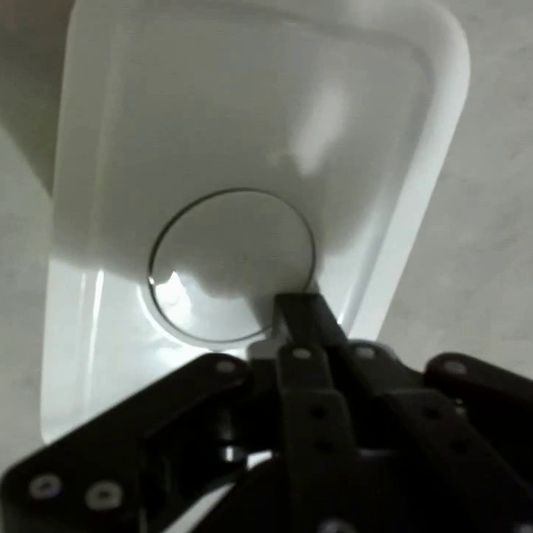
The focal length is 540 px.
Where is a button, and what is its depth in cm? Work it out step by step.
Location: (225, 248)
Opposite edges: (170, 326), (286, 202)
Size in the image = sqrt((286 - 170)**2 + (326 - 202)**2) = 170 px
Real size ~ 5.2 cm
Depth = focal length * real size / size in the image = 540 * 5.2 / 170 = 16.5 cm
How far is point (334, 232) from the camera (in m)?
0.17
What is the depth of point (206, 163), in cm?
15.1
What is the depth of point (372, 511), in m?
0.07
